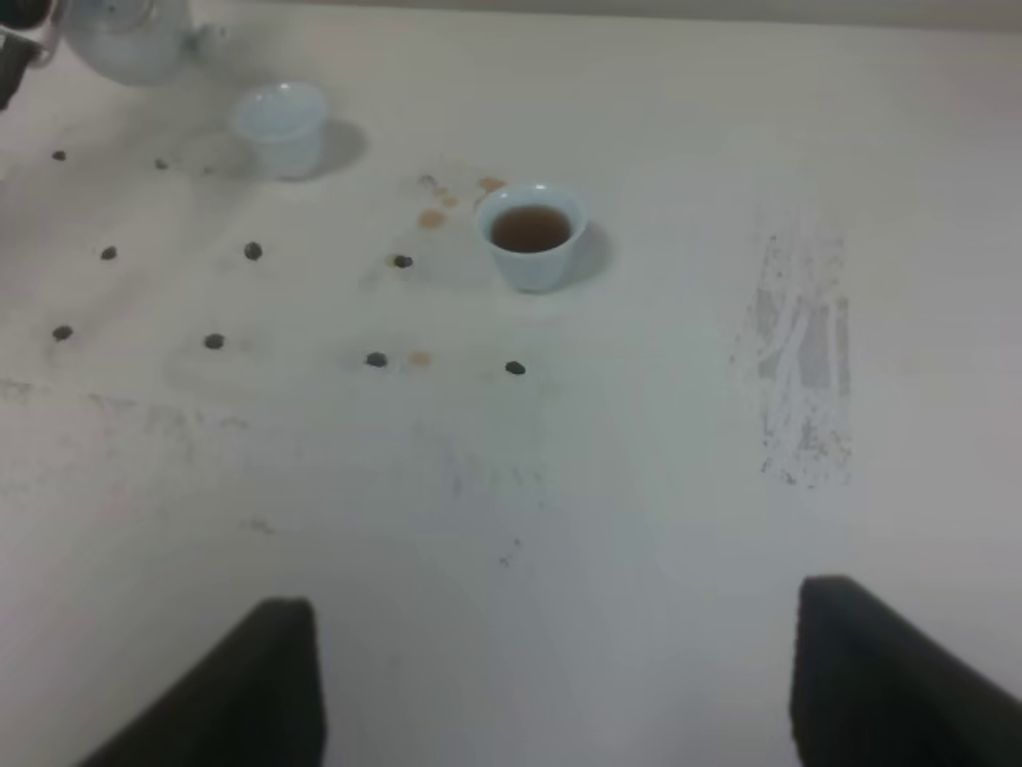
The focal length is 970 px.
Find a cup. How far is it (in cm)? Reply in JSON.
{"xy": [534, 272], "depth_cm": 50.5}
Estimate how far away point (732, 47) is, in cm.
67.5
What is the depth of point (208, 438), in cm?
47.5
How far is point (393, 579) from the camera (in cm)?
41.6
